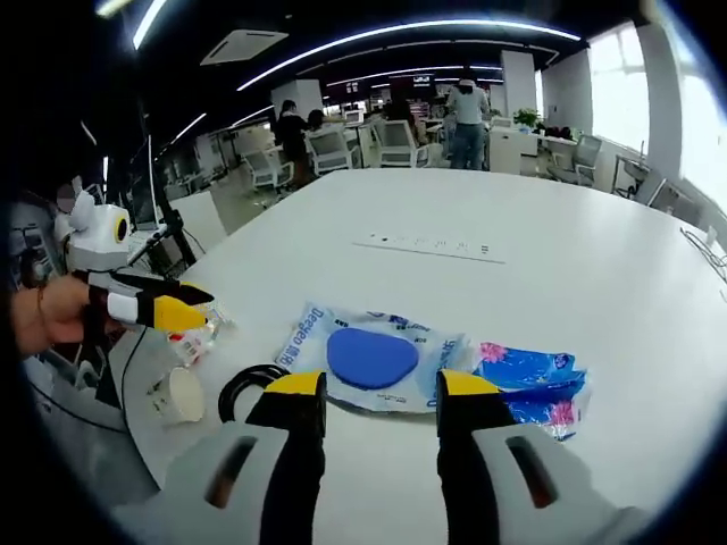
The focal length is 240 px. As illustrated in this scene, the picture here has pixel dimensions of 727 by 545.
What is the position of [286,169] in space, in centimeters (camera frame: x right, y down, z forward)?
(-123.3, -131.5, 295.2)

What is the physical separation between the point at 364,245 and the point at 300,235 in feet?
0.620

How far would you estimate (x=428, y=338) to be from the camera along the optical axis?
0.272 meters

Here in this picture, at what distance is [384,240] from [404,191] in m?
0.304

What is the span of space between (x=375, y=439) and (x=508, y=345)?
0.615 feet

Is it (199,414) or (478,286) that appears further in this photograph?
(478,286)

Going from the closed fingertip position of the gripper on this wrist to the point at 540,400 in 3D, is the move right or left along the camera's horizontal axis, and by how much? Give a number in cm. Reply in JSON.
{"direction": "right", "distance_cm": 15.5}

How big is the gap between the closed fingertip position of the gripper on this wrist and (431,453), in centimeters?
13.4

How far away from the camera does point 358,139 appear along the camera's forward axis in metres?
3.321

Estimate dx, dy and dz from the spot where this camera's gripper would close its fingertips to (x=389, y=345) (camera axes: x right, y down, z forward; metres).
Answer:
(0.004, 0.040, 0.144)

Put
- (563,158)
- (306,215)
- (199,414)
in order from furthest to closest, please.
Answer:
(563,158) → (306,215) → (199,414)

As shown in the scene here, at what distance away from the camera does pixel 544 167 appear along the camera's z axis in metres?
3.292

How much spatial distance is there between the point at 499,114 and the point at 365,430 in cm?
605.4

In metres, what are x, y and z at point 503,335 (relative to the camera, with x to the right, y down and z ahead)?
(0.161, 0.089, 0.263)

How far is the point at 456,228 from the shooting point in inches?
19.34

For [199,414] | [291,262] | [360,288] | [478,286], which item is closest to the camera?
[199,414]

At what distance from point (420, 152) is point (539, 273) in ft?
8.008

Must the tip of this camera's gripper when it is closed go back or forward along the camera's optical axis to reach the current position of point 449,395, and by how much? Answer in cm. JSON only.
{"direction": "back", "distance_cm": 4.7}

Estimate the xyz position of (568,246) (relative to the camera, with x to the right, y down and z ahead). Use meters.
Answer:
(0.401, -0.038, 0.381)

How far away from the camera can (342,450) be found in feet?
0.593

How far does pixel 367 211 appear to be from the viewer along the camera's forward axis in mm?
626

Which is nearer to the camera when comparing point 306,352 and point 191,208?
point 306,352

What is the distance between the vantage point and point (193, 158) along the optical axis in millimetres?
3923

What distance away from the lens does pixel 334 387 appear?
23.4 cm

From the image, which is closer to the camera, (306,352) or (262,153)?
(306,352)

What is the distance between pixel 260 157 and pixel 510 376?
340.4 centimetres

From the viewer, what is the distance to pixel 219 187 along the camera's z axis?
14.063 feet
